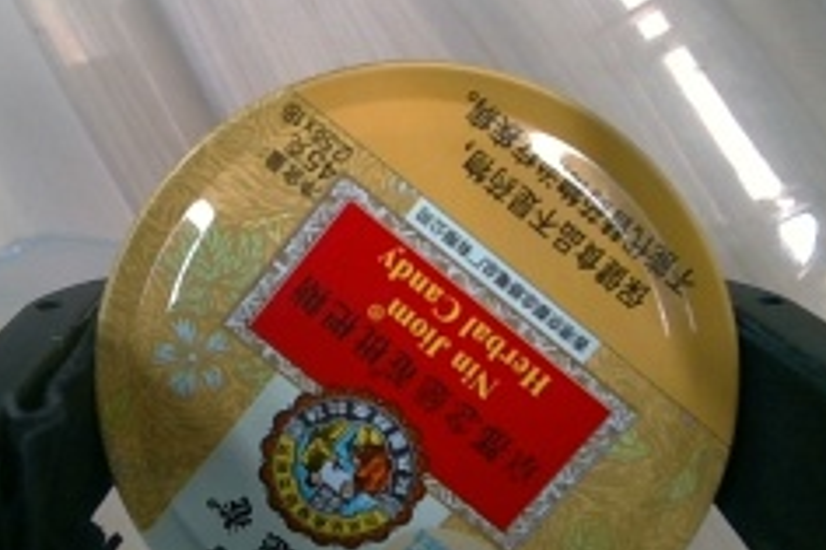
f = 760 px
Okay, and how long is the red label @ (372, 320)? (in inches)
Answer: 1.3 inches.
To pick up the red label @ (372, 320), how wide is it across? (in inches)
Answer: 0.5 inches.
